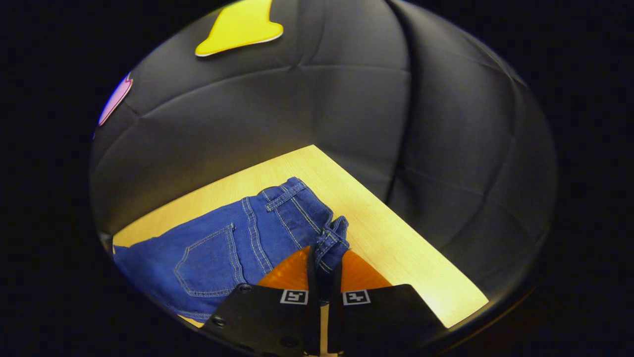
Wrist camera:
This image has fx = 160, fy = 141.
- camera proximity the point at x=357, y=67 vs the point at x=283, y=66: point at x=283, y=66
